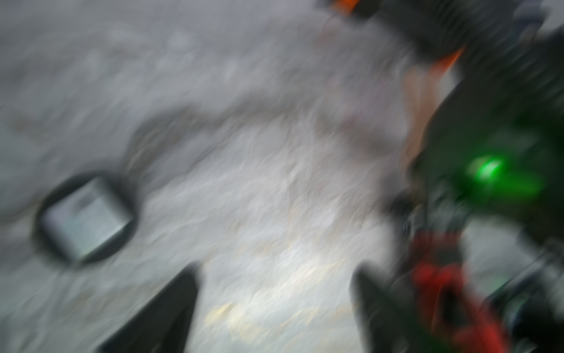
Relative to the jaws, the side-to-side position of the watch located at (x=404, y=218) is 165 millimetres to the right.
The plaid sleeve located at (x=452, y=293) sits 251 millimetres from the gripper's fingertips.
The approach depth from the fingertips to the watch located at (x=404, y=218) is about 139 millimetres.
